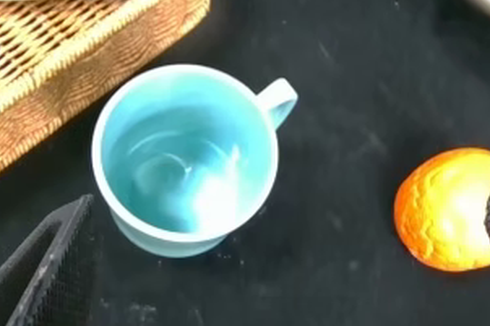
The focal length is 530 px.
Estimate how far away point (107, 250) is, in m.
0.301
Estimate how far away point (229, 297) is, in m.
0.309
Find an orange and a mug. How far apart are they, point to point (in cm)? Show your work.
Orange: at (447, 190), depth ≈ 28.5 cm
Mug: at (184, 138), depth ≈ 29.6 cm
Difference in the image plane ≈ 14.7 cm
Depth difference = 29.6 - 28.5 = 1.1 cm
Total distance = sqrt(difference in the image plane^2 + depth difference^2) = sqrt(14.7^2 + 1.1^2) = 14.7 cm
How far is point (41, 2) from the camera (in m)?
0.312
